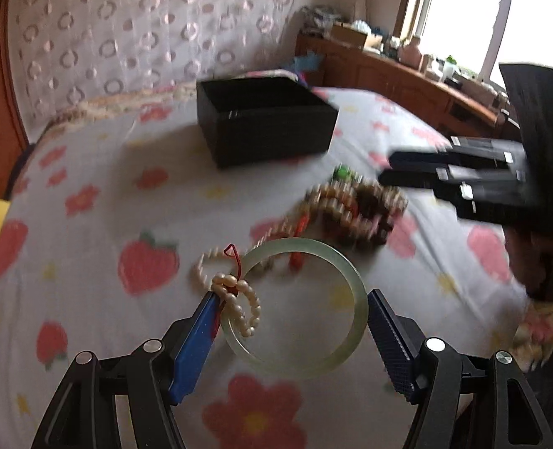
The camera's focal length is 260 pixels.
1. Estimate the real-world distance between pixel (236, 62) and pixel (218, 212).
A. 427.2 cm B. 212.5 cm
B
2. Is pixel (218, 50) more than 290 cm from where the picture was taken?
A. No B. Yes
A
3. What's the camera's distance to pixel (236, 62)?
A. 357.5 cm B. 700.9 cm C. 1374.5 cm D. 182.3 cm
D
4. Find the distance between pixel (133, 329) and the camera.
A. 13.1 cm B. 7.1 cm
A
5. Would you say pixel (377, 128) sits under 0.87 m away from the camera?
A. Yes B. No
A
